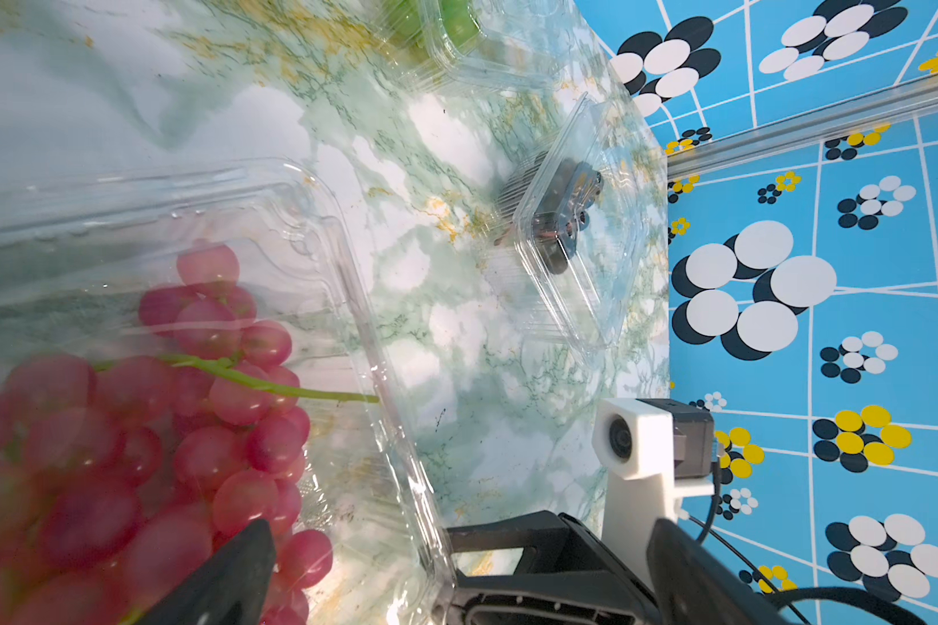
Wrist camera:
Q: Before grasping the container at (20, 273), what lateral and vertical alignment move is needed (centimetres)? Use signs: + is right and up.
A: [-13.4, 4.7]
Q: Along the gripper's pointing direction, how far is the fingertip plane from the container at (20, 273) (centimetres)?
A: 5.1
